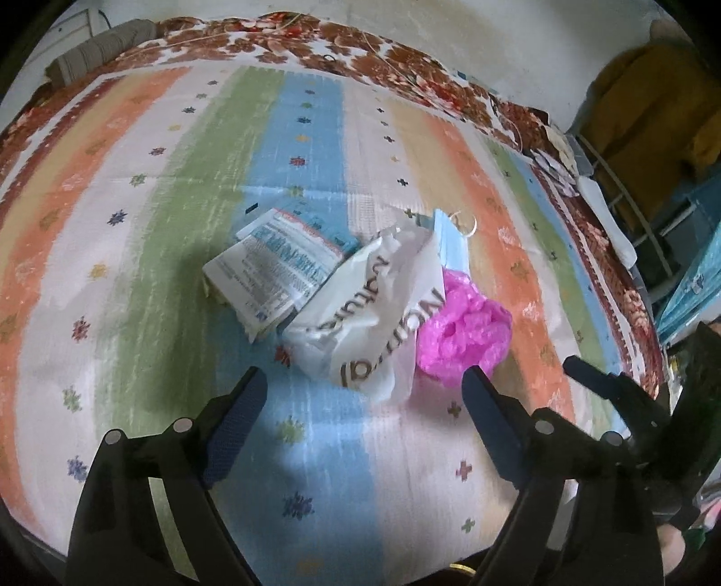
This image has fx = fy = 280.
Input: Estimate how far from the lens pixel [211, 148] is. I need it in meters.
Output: 0.269
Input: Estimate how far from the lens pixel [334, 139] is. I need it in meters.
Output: 0.354
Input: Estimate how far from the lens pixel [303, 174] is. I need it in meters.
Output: 0.300
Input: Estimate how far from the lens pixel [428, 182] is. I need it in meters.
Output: 0.384
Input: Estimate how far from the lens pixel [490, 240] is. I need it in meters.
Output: 0.382
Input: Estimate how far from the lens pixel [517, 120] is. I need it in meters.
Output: 0.777
